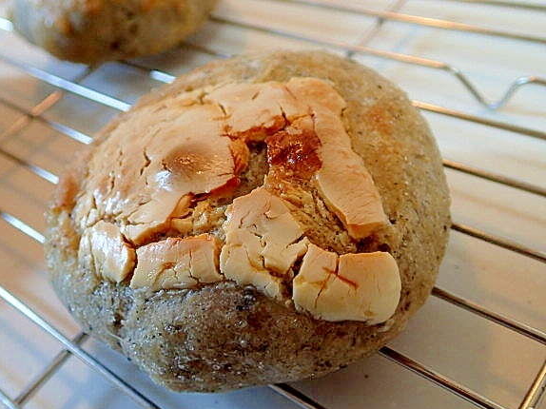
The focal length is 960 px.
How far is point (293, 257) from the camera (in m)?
0.221
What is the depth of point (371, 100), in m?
0.254
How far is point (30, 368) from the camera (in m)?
0.269
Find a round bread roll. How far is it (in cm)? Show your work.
Position in the image: (251, 223)
Edge pixels: (54, 282), (439, 165)
Apparent size = sqrt((439 - 54)^2 + (282 - 165)^2) = 402 px
Actual size ≈ 9.8 cm
Distance from the camera = focal length * actual size / apparent size = 960 * 9.8 / 402 = 23.4 cm
